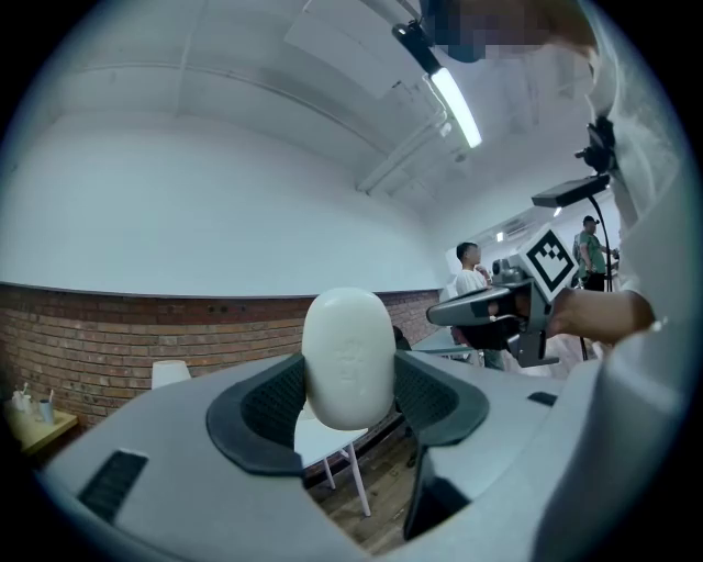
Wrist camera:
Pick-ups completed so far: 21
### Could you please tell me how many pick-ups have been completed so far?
So far, 21 pick-ups have been completed.

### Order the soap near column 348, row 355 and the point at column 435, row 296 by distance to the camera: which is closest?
The soap near column 348, row 355

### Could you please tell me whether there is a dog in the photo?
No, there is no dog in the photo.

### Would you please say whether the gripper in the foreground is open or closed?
Closed around a pale object.

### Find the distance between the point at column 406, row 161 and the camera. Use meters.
Around 1.68 meters

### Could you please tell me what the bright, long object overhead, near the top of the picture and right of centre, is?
A ceiling light.

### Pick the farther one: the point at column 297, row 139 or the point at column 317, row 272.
The point at column 297, row 139

